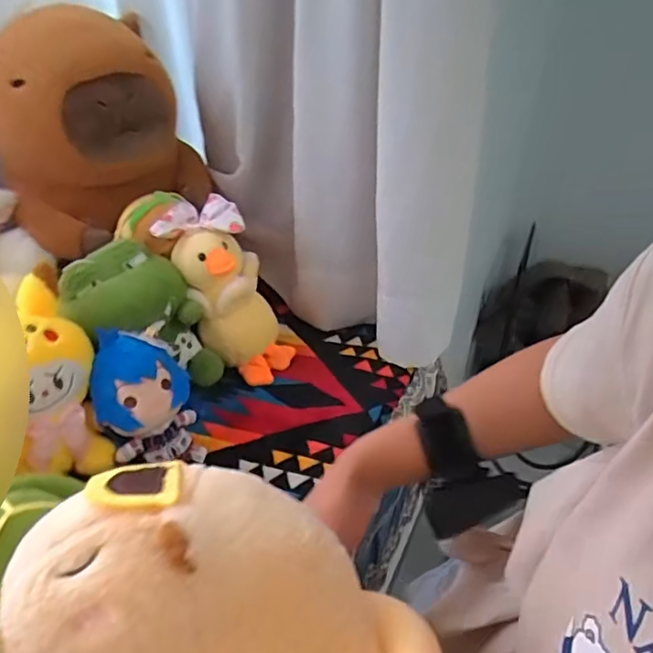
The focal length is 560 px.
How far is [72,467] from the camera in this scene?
0.648 m

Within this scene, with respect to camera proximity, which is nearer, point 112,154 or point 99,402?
point 99,402

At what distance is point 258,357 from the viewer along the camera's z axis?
0.775 metres

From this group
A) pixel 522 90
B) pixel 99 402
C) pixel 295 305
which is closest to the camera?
pixel 522 90

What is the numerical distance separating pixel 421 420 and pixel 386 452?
0.117 ft

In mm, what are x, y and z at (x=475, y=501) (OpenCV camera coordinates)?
(110, 130, 418)

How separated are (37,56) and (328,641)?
2.192 ft

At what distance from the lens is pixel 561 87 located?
48.6 centimetres

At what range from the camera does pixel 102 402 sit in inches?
24.90

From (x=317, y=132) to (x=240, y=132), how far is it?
0.361 ft

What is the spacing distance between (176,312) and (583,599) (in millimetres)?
562

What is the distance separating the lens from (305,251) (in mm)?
780

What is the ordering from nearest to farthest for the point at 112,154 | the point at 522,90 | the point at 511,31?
the point at 511,31, the point at 522,90, the point at 112,154

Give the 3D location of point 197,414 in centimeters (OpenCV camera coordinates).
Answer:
(-16.7, 11.4, 72.9)

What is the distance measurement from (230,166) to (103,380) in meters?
0.352

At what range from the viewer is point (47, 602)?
0.802 ft

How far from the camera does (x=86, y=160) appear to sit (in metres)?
0.697

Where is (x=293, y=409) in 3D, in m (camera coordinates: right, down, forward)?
(-0.044, 0.109, 0.743)

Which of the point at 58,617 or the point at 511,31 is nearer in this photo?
the point at 58,617

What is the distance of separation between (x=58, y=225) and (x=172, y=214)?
0.479 feet

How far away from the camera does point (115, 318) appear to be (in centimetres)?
65.5

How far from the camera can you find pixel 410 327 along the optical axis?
0.765 metres
